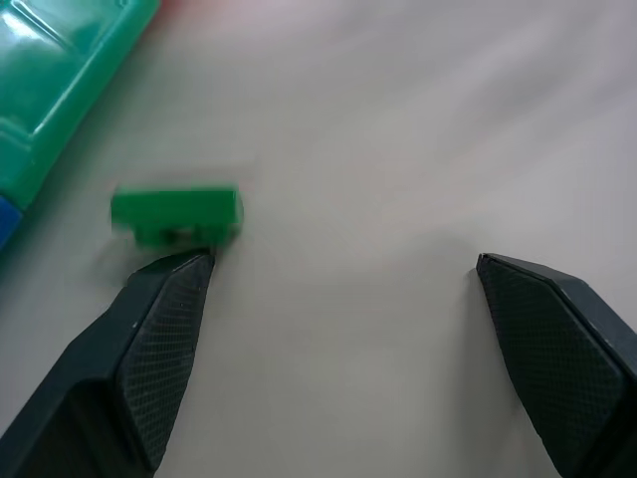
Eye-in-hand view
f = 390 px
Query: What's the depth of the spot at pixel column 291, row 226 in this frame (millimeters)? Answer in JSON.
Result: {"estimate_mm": 110}
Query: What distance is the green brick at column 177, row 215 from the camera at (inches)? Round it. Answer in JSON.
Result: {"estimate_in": 4}
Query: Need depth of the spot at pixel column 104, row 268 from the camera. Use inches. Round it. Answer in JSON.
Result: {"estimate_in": 4}
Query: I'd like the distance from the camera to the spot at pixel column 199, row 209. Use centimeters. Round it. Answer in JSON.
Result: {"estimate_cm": 10}
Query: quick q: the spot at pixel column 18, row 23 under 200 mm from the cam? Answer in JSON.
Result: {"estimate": true}
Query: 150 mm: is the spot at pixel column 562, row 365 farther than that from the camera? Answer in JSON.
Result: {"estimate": false}
